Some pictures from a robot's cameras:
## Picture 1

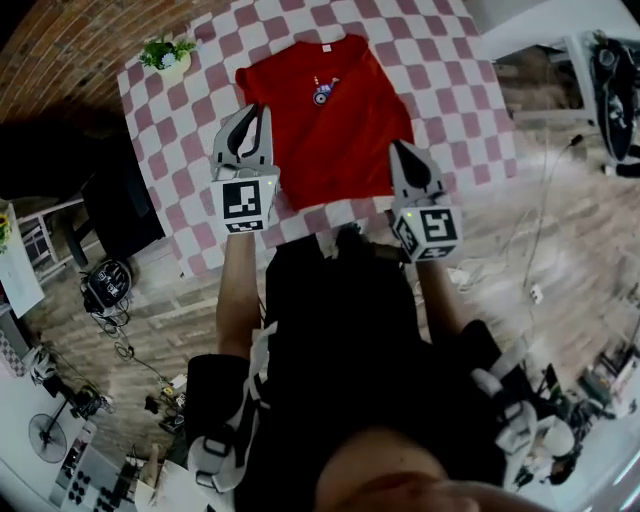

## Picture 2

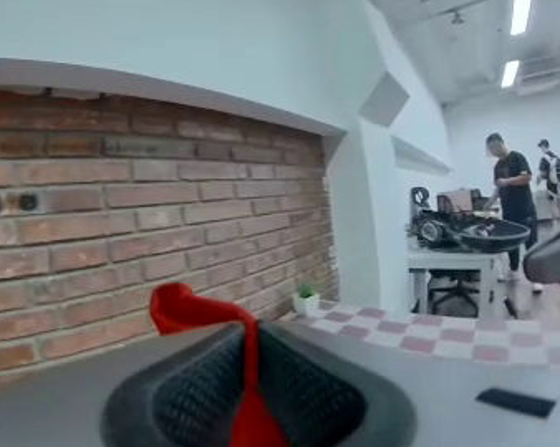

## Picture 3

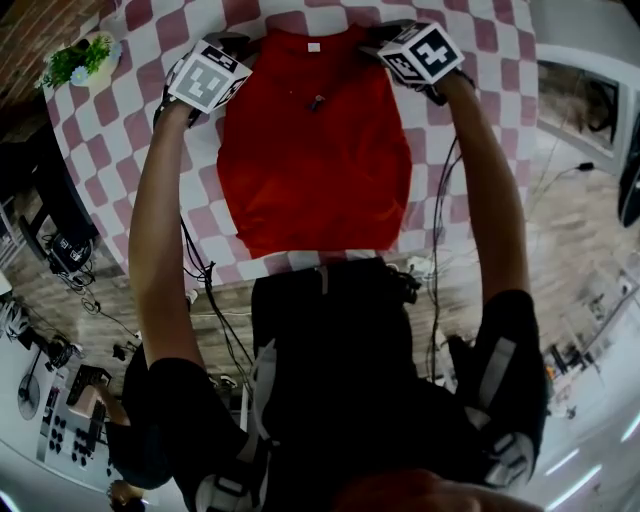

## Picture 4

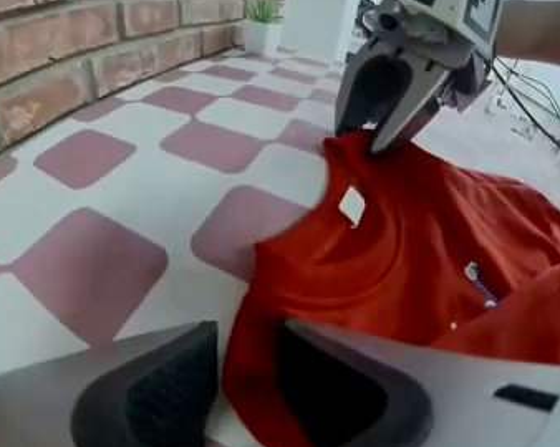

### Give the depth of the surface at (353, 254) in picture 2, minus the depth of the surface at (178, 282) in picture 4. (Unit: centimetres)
97.9 cm

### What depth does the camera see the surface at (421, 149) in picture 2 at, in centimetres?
218.3 cm

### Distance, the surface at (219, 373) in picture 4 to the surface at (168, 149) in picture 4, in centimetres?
17.4 cm

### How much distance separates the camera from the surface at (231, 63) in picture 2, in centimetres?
56.3 cm

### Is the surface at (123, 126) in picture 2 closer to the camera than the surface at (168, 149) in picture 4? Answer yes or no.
no

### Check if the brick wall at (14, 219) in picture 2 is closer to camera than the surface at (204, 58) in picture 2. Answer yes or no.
yes

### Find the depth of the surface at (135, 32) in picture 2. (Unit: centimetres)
37.0 cm

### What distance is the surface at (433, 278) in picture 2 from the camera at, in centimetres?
242.2 cm

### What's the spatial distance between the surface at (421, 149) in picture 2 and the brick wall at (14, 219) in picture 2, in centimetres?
270.6 cm

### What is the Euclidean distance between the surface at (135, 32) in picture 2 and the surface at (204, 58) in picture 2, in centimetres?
17.4 cm

